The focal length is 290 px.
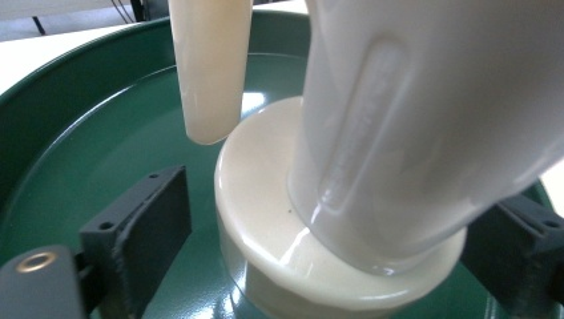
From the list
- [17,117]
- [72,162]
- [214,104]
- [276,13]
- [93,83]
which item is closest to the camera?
[214,104]

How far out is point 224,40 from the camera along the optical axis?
0.09 metres

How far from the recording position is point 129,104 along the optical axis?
0.773 ft

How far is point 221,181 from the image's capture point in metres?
0.07

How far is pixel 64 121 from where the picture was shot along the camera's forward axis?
20.6 cm

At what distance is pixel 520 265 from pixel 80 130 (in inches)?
10.14

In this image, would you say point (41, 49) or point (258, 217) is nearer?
point (258, 217)

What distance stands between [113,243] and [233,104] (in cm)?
6.2

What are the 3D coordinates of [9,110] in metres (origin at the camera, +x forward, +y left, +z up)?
(0.168, 0.159, 0.029)

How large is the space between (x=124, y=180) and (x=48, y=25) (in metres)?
1.90

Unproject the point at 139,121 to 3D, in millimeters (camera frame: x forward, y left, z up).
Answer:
(224, 112, 30)

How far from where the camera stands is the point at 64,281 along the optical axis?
0.06 metres

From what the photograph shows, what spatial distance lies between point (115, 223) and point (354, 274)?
60 millimetres

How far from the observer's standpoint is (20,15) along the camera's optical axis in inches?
49.85

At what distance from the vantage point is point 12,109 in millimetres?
169

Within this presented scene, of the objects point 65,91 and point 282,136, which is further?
point 65,91

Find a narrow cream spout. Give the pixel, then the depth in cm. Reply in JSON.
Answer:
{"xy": [209, 65], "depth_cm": 9.3}

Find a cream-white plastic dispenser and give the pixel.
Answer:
(411, 133)

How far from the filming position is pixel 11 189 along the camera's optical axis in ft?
0.56
